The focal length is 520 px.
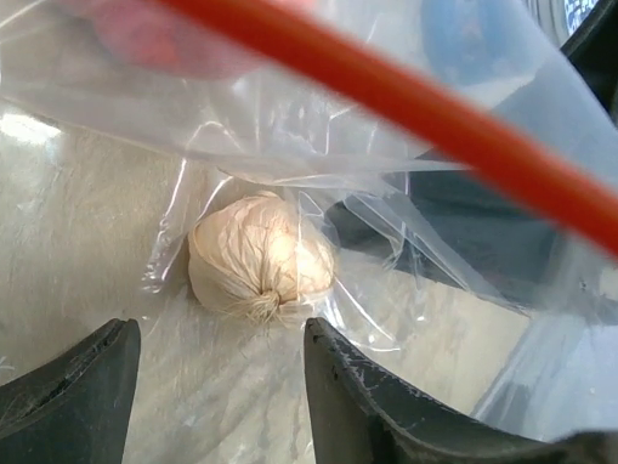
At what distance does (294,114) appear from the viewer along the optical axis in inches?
7.75

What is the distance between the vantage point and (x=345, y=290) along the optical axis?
0.244 metres

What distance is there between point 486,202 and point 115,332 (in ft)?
0.374

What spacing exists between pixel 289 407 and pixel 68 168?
5.19 inches

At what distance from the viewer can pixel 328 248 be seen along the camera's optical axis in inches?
7.49

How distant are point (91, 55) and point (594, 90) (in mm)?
144

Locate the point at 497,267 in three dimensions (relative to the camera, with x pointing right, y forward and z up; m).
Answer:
(0.056, 0.166, -0.011)

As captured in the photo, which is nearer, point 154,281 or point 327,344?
point 327,344

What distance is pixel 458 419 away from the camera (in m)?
0.081

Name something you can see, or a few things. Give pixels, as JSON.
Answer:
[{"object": "orange zip strip", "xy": [404, 105]}]

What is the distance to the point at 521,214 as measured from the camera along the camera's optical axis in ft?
0.529

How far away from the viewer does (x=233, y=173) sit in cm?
18.5

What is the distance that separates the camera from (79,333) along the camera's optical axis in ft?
0.472

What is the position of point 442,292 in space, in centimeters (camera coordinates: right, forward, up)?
(7.9, 32.4, -3.6)

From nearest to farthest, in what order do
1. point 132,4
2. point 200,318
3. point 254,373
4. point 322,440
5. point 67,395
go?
point 67,395
point 322,440
point 132,4
point 200,318
point 254,373

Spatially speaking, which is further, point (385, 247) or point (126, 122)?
point (385, 247)

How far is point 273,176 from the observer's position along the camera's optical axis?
193mm

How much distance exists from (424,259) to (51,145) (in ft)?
0.391
